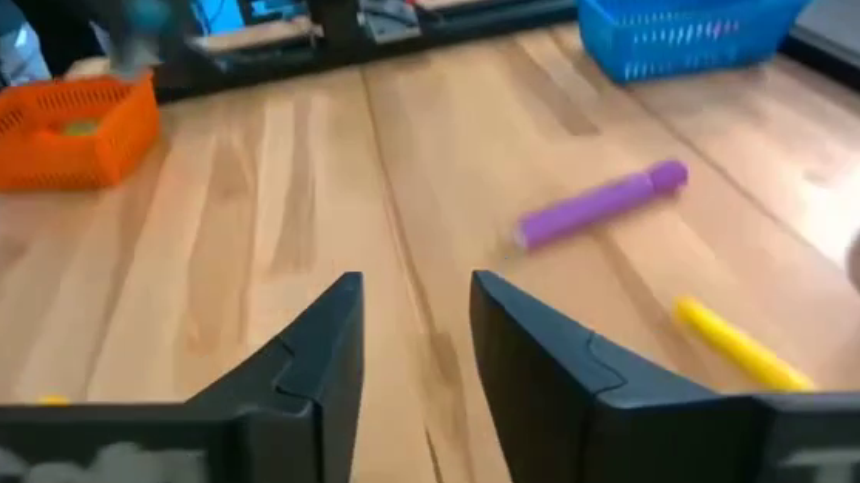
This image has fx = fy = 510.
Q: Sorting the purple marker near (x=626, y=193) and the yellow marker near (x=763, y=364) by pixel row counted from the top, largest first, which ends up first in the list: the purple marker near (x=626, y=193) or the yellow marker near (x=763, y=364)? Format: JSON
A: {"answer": "the yellow marker"}
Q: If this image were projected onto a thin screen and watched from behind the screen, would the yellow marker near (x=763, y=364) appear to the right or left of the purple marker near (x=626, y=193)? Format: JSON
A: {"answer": "left"}
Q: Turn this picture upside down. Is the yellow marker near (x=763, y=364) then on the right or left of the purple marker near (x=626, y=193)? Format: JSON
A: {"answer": "left"}
